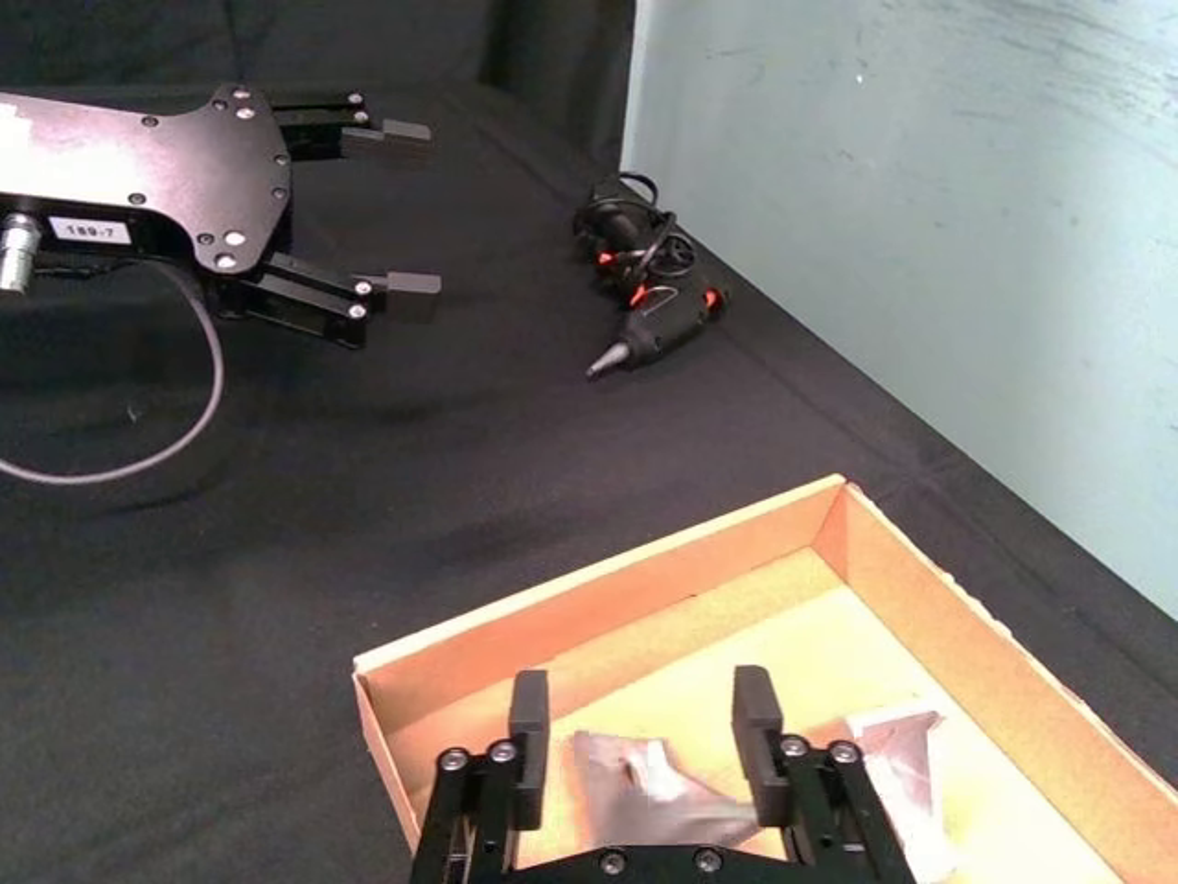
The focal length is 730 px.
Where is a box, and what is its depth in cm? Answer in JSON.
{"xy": [799, 584], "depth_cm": 30.3}
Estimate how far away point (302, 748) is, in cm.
22.3
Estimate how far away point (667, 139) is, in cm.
96.1
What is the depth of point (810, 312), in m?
0.823
